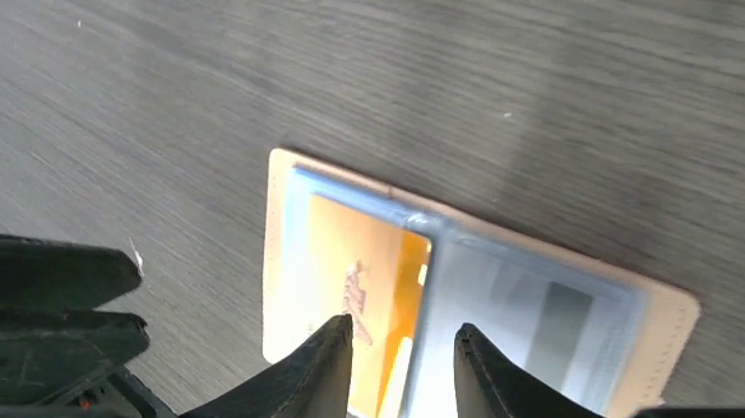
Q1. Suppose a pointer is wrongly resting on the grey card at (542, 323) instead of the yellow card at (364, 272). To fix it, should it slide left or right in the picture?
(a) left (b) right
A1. (a) left

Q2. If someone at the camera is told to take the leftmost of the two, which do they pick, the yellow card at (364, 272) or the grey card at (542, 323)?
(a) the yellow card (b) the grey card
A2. (a) the yellow card

